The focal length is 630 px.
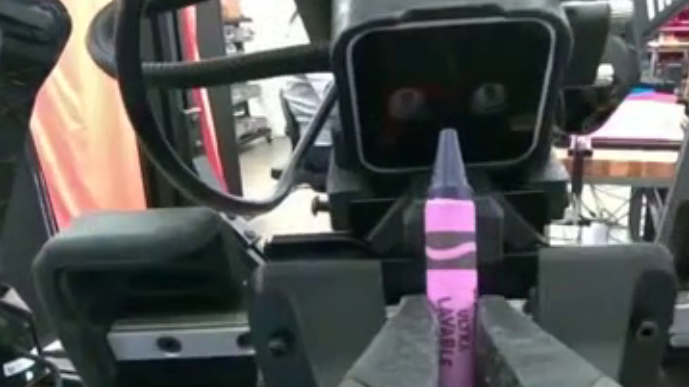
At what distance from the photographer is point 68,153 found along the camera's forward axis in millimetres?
2552

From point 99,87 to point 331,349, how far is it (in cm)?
286.9

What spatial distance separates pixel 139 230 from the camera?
15.8 cm

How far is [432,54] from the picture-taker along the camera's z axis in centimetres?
13.1

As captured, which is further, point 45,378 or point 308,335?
point 45,378

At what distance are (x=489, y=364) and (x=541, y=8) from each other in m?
0.073

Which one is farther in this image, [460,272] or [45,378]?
[45,378]

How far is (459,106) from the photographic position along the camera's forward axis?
14.1 cm

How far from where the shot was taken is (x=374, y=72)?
0.439ft

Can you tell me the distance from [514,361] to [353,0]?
3.31 inches

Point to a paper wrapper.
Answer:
(449, 328)

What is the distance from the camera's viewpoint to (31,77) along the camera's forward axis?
60.8 centimetres

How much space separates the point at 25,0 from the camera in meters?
0.602

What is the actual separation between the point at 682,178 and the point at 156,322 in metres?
0.380

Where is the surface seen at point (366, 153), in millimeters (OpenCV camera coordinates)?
(6, -10, 151)

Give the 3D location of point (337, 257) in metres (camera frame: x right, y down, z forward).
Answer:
(-0.001, 0.015, 0.150)

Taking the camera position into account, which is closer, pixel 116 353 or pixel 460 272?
pixel 460 272

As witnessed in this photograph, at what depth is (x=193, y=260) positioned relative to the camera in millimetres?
156
